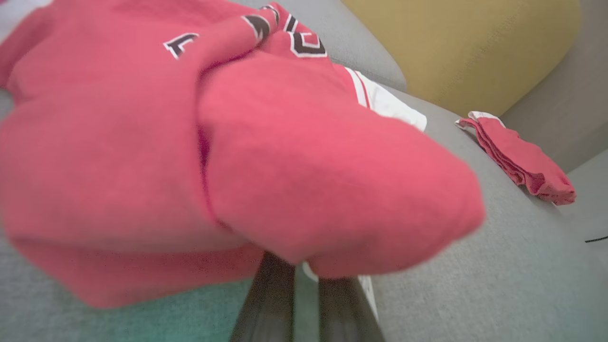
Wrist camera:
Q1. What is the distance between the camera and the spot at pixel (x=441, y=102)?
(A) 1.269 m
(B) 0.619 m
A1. B

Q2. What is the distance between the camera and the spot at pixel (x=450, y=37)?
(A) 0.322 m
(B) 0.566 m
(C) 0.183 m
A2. B

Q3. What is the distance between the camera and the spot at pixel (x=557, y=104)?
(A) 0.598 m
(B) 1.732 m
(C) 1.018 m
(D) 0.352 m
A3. A

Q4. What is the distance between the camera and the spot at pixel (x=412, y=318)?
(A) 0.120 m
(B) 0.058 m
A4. A

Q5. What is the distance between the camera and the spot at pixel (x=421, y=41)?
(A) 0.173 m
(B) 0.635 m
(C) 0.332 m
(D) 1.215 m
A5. B

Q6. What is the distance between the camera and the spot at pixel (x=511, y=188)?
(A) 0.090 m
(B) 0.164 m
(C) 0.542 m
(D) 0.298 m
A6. D

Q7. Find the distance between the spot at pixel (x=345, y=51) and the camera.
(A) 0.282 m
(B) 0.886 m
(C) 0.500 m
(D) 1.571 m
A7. C

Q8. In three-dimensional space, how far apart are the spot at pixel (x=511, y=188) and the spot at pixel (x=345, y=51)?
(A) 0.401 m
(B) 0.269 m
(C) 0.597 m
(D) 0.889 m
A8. A

